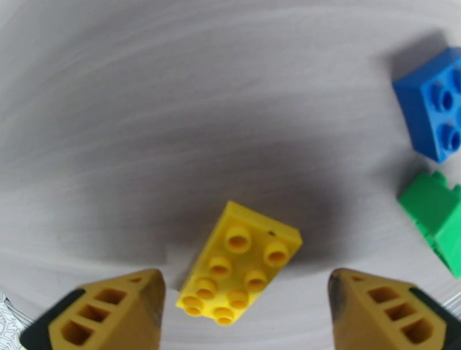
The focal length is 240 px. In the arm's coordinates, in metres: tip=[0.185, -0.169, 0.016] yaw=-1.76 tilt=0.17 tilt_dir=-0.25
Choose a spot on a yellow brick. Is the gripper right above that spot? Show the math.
Yellow brick: at (238, 262)
Going straight down, the gripper lands at: (247, 285)
Error right in the image ~ -0.003 m
Error up in the image ~ 0.013 m
Image right, in the arm's axes = (cos(yaw), sin(yaw)) = (cos(-1.76), sin(-1.76)) = (-0.188, -0.982)
Image up, in the arm's axes = (-sin(yaw), cos(yaw)) = (0.982, -0.188)
Move = error right * image right + error up * image up = -0.003 * (-0.188, -0.982) + 0.013 * (0.982, -0.188) = (0.013, 0.001) m
Target = tip + move = (0.185, -0.169) + (0.013, 0.001) = (0.198, -0.168) m
Length of the move = sqrt(0.013**2 + 0.001**2) = 0.013 m
Lined up (within 0.02 m)? 0.013 < 0.02, so yes
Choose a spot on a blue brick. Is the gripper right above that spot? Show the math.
Blue brick: at (435, 103)
Going straight down, the gripper lands at: (247, 285)
Error right in the image ~ 0.064 m
Error up in the image ~ 0.077 m
Image right, in the arm's axes = (cos(yaw), sin(yaw)) = (cos(-1.76), sin(-1.76)) = (-0.188, -0.982)
Image up, in the arm's axes = (-sin(yaw), cos(yaw)) = (0.982, -0.188)
Move = error right * image right + error up * image up = 0.064 * (-0.188, -0.982) + 0.077 * (0.982, -0.188) = (0.064, -0.077) m
Target = tip + move = (0.185, -0.169) + (0.064, -0.077) = (0.249, -0.246) m
Length of the move = sqrt(0.064**2 + (-0.077)**2) = 0.100 m
Lined up (within 0.02 m)? 0.100 >= 0.02, so no
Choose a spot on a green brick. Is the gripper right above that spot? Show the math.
Green brick: at (438, 213)
Going straight down, the gripper lands at: (247, 285)
Error right in the image ~ 0.073 m
Error up in the image ~ 0.037 m
Image right, in the arm's axes = (cos(yaw), sin(yaw)) = (cos(-1.76), sin(-1.76)) = (-0.188, -0.982)
Image up, in the arm's axes = (-sin(yaw), cos(yaw)) = (0.982, -0.188)
Move = error right * image right + error up * image up = 0.073 * (-0.188, -0.982) + 0.037 * (0.982, -0.188) = (0.023, -0.079) m
Target = tip + move = (0.185, -0.169) + (0.023, -0.079) = (0.208, -0.248) m
Length of the move = sqrt(0.023**2 + (-0.079)**2) = 0.082 m
Lined up (within 0.02 m)? 0.082 >= 0.02, so no
